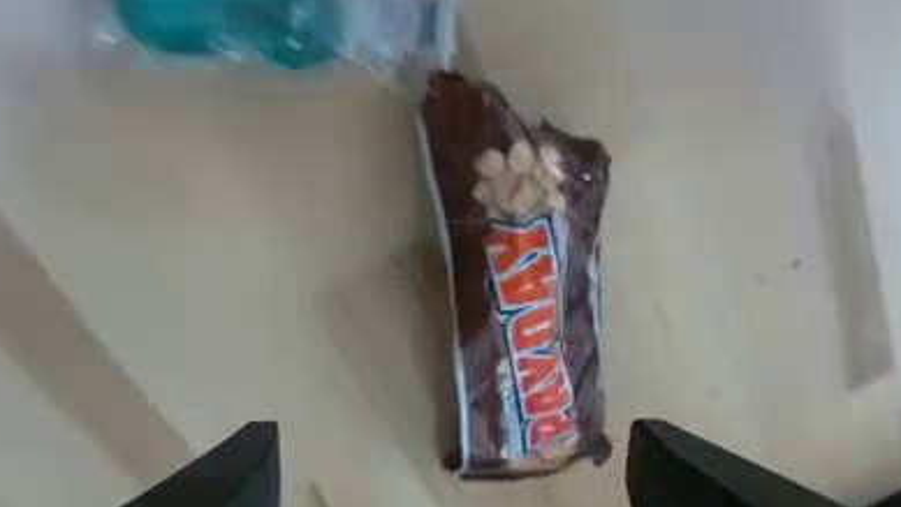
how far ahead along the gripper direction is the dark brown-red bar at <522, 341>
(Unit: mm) The dark brown-red bar at <522, 341> is 56 millimetres ahead.
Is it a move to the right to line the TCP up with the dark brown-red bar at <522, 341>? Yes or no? Yes.
